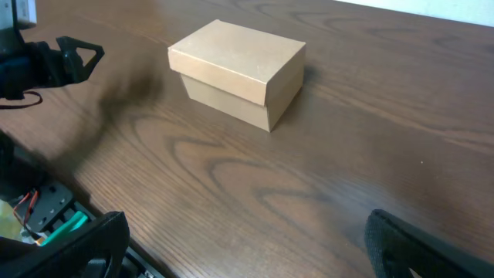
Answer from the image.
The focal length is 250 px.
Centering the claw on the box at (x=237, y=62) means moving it 1.4 cm left and 1.6 cm up.
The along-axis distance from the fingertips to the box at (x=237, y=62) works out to 32.9 cm.
